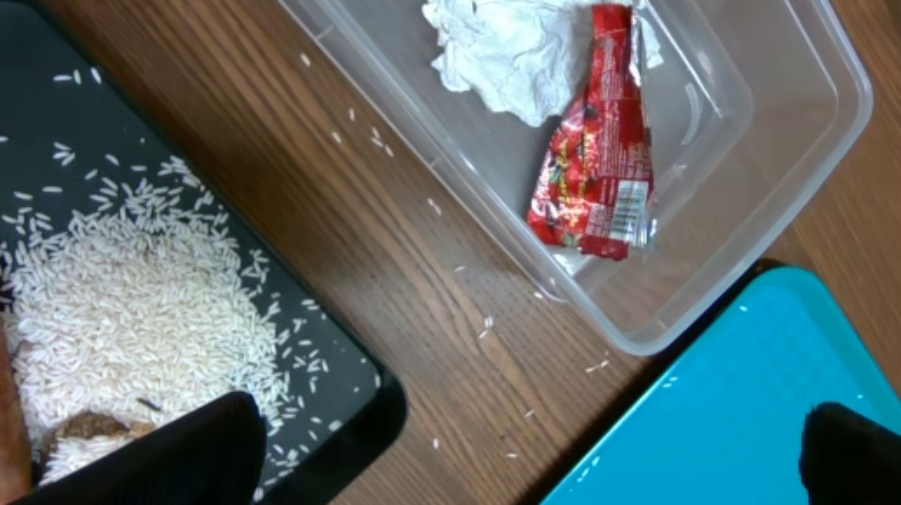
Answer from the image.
<question>The black tray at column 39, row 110, left or right of the fingertips, and how much?</question>
<answer>left by 0.216 m</answer>
<question>How far should the end effector advance along its axis to be level with the black tray?</question>
<answer>0.170 m</answer>
<question>Relative to where the hand is now, is the red wrapper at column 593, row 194 left or right?</question>
<answer>right</answer>
<question>Measure how far the black tray sits above or below the gripper's centerline in the wrist view.</question>
<answer>up by 0.010 m</answer>
